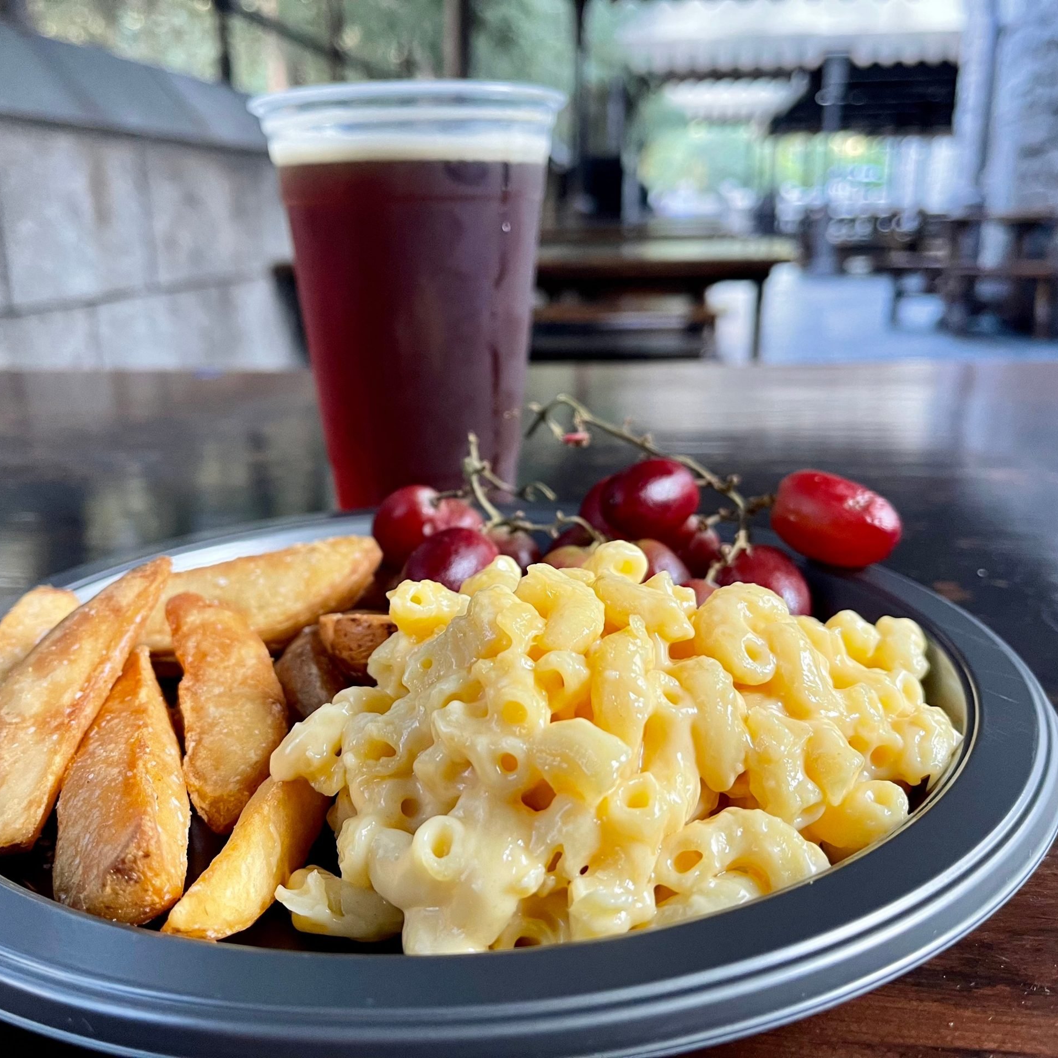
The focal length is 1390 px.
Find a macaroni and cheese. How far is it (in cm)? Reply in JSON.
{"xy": [599, 756], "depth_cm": 22.9}
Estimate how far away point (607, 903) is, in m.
0.23
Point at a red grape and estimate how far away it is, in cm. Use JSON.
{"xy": [834, 519], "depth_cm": 33.6}
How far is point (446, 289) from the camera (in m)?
0.42
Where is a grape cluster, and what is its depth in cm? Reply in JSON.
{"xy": [653, 528], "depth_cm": 35.1}
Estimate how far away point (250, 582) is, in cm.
32.3
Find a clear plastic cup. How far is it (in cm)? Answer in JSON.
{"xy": [415, 267], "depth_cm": 41.1}
